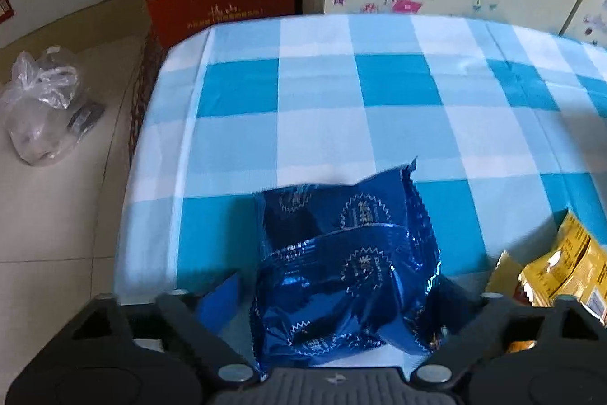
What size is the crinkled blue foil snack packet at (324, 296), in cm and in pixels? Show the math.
Physical span ≈ 7.2 cm
Edge pixels: (251, 305), (436, 284)
Span in the image = √((436 − 251)² + (305 − 284)²) = 186 px
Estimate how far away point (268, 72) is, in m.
0.221
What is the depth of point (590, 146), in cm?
20.8
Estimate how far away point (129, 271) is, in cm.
15.6
